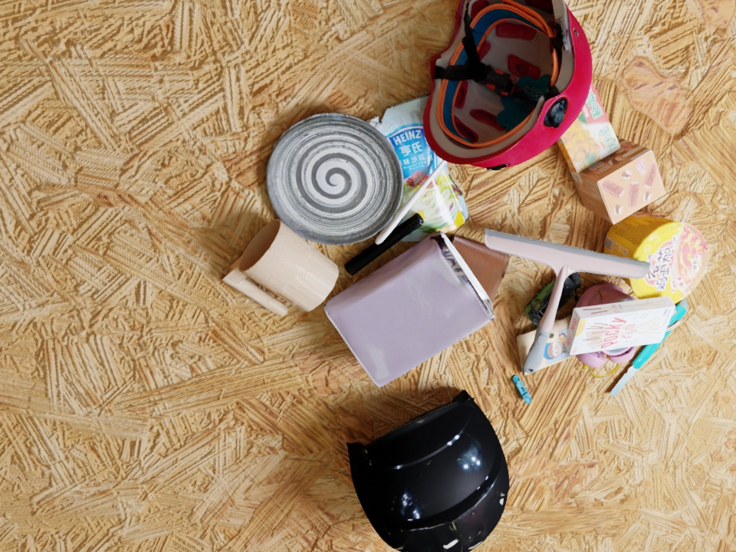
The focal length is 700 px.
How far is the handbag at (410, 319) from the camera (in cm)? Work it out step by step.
Endpoints: (335, 329), (470, 242)
Actual size ≈ 22.6 cm
Size in the image = √((470 − 335)² + (329 − 242)²) = 161 px
Distance from the camera = focal length × actual size ÷ size in the image = 700 × 22.6 ÷ 161 = 98.3 cm
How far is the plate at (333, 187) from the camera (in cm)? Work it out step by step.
Endpoints: (265, 179), (402, 179)
Actual size ≈ 18.0 cm
Size in the image = 402 − 265 = 137 px
Distance from the camera = focal length × actual size ÷ size in the image = 700 × 18.0 ÷ 137 = 92.0 cm
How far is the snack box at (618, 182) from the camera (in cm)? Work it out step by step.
Endpoints: (581, 201), (655, 157)
Actual size ≈ 12.8 cm
Size in the image = √((655 − 581)² + (201 − 157)²) = 86 px
Distance from the camera = focal length × actual size ÷ size in the image = 700 × 12.8 ÷ 86 = 104.2 cm
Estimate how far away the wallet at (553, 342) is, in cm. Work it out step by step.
Endpoints: (516, 339), (570, 318)
Actual size ≈ 9.6 cm
Size in the image = √((570 − 516)² + (339 − 318)²) = 58 px
Distance from the camera = focal length × actual size ÷ size in the image = 700 × 9.6 ÷ 58 = 115.9 cm
